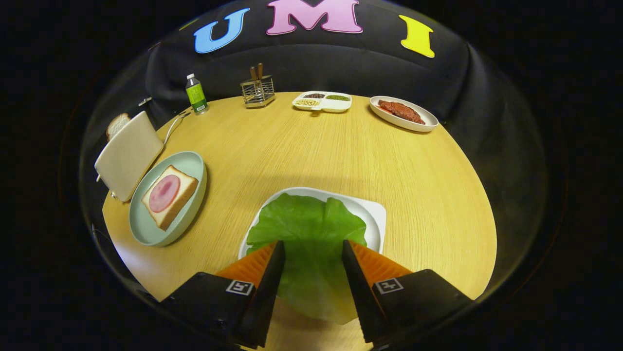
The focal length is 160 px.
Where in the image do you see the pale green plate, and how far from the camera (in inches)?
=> (192, 168), 9.0 inches
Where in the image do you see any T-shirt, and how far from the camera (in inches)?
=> no T-shirt in this image
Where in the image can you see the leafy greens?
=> (307, 229)
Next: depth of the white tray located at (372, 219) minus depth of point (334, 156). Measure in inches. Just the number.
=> -3.8
